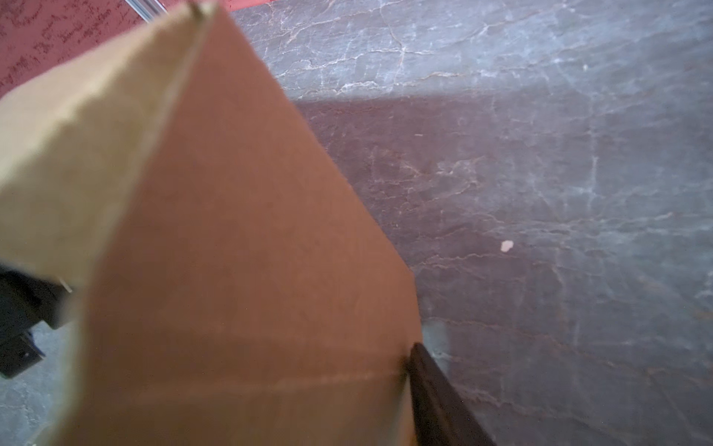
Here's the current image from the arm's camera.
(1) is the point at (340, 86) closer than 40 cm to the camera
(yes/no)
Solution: yes
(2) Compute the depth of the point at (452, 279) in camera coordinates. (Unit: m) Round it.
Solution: 0.15 m
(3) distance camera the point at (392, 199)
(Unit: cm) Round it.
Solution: 18 cm
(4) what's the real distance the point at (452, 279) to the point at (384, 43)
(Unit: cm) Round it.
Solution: 23 cm
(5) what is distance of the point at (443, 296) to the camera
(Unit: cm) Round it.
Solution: 15 cm
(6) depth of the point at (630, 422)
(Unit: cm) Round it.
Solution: 10 cm
